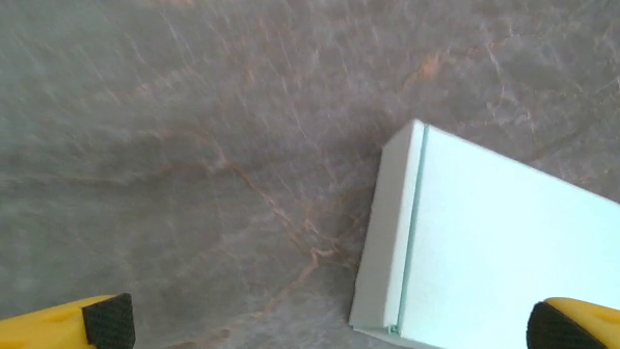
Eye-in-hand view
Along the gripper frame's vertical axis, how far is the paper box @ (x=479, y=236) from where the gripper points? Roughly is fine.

4 cm down.

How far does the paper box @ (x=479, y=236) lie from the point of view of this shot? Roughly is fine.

19 cm.

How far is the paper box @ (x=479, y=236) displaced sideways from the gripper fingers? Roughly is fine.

7 cm right.

